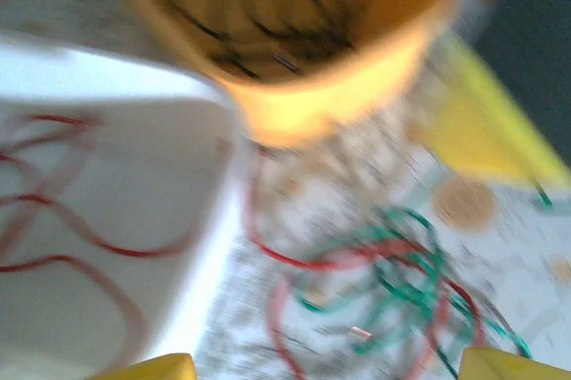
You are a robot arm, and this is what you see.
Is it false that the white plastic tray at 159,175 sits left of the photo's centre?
No
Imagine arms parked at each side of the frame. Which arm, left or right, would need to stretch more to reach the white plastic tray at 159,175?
Right
